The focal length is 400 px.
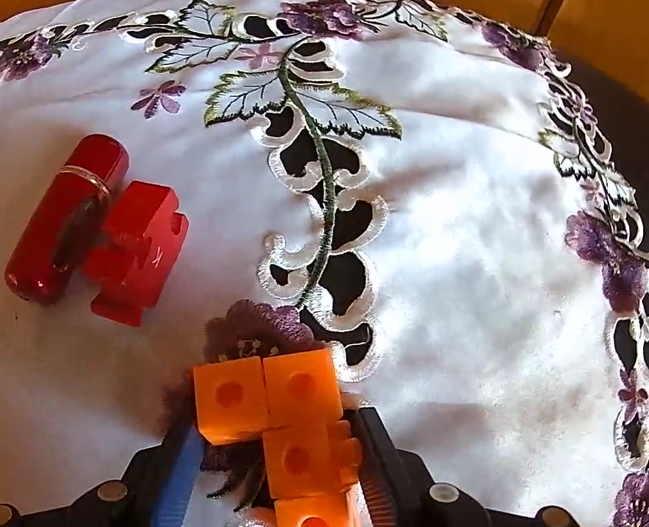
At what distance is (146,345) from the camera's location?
12.3 cm

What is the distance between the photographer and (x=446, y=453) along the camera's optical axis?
11.8cm

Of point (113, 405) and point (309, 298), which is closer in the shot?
point (113, 405)

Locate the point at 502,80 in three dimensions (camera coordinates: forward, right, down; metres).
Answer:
(0.226, 0.121, -0.124)

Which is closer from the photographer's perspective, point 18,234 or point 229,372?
point 229,372

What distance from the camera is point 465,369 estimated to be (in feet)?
0.44

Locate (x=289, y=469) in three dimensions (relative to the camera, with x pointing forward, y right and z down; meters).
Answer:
(0.095, -0.008, 0.055)

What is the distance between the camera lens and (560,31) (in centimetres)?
32.7

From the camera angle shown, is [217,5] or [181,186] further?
[217,5]

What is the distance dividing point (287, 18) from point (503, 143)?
153 millimetres

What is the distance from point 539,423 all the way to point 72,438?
17.0 cm

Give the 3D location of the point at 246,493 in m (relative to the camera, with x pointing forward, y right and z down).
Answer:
(0.104, -0.022, 0.070)

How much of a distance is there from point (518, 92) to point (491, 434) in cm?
21.3

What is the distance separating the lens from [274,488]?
0.306 ft

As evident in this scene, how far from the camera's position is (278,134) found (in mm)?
174

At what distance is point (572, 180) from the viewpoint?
19.4 cm

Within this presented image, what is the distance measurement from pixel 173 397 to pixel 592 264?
7.84 inches

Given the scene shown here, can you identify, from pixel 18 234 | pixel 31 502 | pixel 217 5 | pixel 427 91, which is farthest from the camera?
pixel 217 5

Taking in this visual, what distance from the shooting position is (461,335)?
14.1 centimetres

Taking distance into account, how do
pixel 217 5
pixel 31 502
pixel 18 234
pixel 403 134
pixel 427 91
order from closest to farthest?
pixel 31 502 → pixel 18 234 → pixel 403 134 → pixel 427 91 → pixel 217 5

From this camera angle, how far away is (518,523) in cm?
6.8

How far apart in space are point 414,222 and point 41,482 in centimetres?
17.3

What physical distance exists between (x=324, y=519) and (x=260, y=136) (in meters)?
0.15
